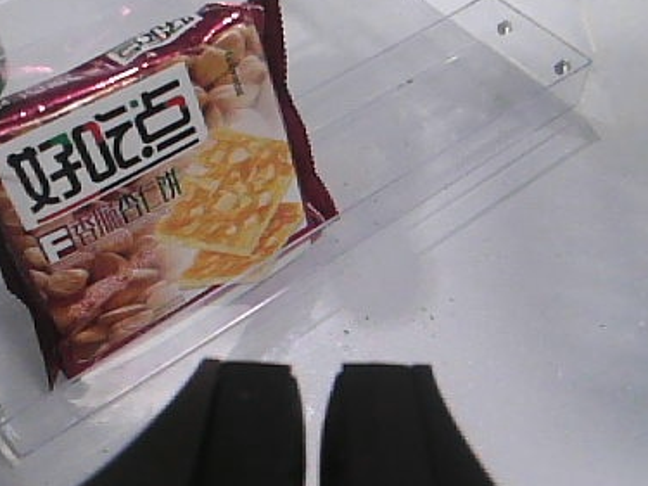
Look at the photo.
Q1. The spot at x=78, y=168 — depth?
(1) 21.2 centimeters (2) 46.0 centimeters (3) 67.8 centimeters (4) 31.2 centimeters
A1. 4

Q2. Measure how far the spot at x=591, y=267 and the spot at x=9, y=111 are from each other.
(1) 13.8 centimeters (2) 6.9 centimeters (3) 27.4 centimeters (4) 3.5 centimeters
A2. 3

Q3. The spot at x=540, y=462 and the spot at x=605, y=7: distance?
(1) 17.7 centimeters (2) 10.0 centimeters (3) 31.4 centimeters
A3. 3

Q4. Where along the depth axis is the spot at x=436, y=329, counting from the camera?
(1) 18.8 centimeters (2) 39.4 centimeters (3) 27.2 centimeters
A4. 2

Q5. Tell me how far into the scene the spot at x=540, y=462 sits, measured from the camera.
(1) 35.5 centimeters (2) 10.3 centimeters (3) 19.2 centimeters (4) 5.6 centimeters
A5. 1

